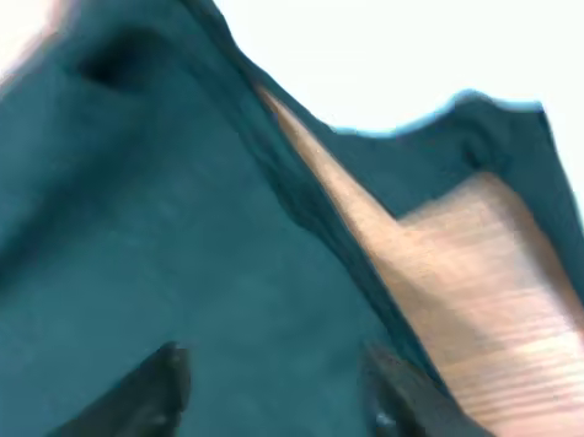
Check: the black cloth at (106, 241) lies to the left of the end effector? yes
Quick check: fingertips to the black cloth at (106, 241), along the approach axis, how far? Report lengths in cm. 10 cm
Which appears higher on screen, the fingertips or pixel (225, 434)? the fingertips
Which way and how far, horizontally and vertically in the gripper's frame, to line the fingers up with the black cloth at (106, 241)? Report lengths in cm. left: 8 cm, down: 2 cm
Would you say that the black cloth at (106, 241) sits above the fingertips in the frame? yes
